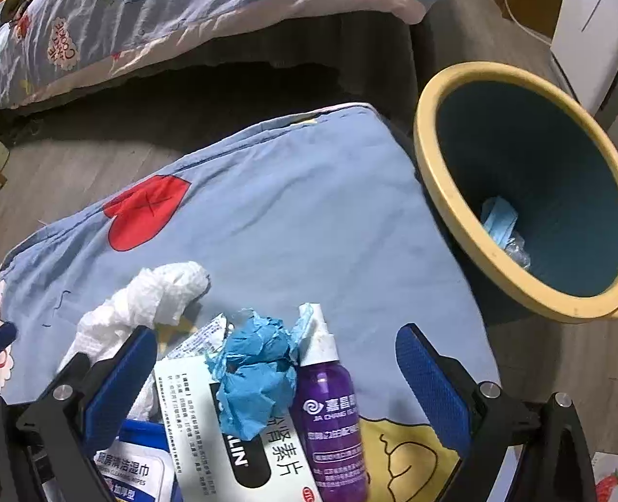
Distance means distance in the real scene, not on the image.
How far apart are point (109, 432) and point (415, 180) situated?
0.23m

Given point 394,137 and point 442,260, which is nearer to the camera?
point 442,260

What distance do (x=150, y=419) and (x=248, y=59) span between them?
1.755ft

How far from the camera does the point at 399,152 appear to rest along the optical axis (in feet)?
0.75

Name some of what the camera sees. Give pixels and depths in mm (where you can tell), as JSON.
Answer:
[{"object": "grey wood-plank floor", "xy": [95, 143], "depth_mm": 659}, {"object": "white box-shaped appliance", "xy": [600, 26]}]

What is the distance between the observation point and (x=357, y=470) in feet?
0.42

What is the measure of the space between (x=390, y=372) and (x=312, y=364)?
5.2 centimetres

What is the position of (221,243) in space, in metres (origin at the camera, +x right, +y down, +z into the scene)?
(-0.066, -0.006, 0.219)

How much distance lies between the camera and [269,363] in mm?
148

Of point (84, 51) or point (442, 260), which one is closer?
point (442, 260)

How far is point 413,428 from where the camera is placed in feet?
0.50

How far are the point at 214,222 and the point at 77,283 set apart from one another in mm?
154

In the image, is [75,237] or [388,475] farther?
[75,237]

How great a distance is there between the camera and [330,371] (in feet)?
0.51

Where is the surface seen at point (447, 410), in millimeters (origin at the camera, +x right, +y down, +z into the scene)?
(42, 46, 71)

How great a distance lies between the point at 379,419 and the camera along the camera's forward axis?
0.524 ft

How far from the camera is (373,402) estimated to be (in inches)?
6.48

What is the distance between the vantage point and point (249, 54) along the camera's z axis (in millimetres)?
420
